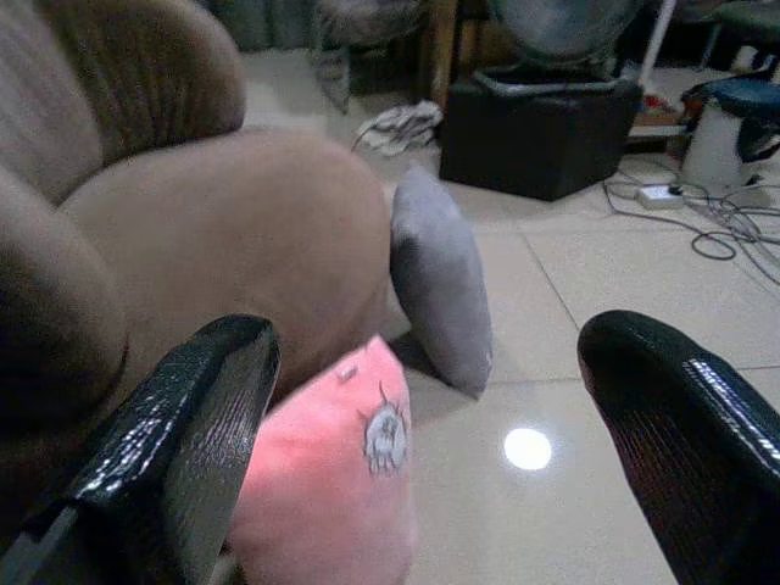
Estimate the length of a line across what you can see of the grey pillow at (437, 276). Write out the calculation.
Physical span ≈ 41.6 cm
Opposite edges: (419, 166), (456, 387)
Span in the image = √((456 − 419)² + (387 − 166)²) = 224 px
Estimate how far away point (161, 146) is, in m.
0.945
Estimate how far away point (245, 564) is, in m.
0.481
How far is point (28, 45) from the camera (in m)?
0.749
